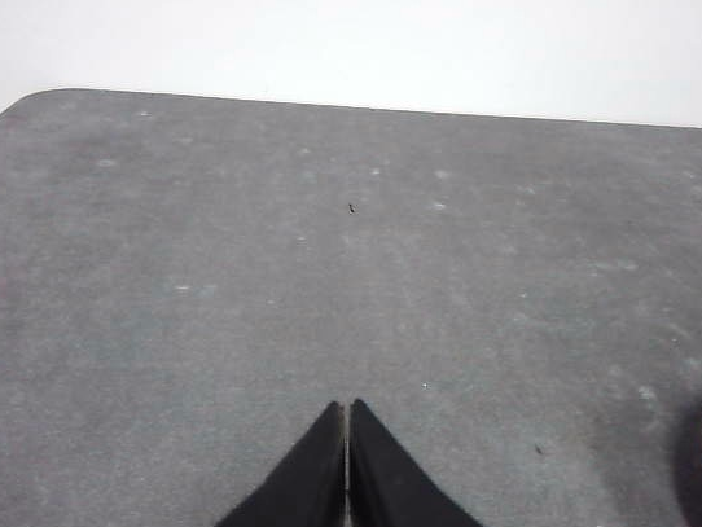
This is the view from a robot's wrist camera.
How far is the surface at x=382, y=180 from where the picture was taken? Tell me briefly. From the viewpoint of this photo, the surface at x=382, y=180 is 53.0 cm away.
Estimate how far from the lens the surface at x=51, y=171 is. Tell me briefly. The surface at x=51, y=171 sits 48.4 cm from the camera.
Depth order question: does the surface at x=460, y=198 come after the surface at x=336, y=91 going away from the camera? no
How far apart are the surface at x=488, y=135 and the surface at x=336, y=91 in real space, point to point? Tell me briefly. From the surface at x=488, y=135 to the surface at x=336, y=91 it is 18.5 cm.
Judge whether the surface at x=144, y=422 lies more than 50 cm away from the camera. no
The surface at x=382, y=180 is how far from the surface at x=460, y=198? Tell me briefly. The distance separating the surface at x=460, y=198 and the surface at x=382, y=180 is roughly 7.1 cm.
